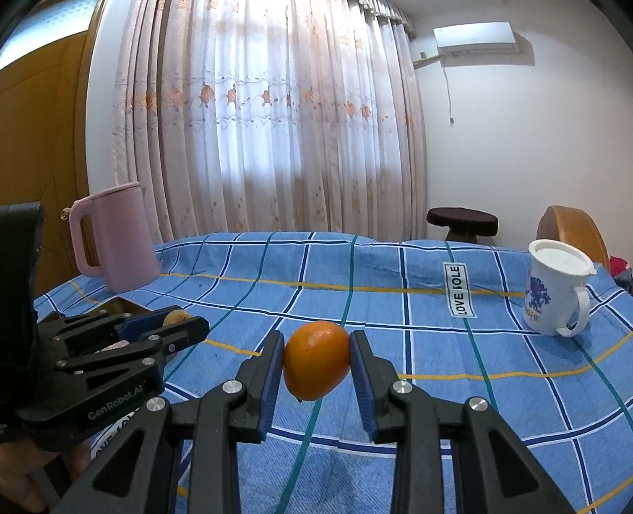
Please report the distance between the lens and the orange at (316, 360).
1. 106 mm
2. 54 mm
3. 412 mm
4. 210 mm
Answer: 1
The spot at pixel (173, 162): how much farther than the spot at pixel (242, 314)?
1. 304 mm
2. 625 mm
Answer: 2
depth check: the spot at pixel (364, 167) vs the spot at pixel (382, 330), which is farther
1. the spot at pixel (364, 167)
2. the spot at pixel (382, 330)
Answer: 1
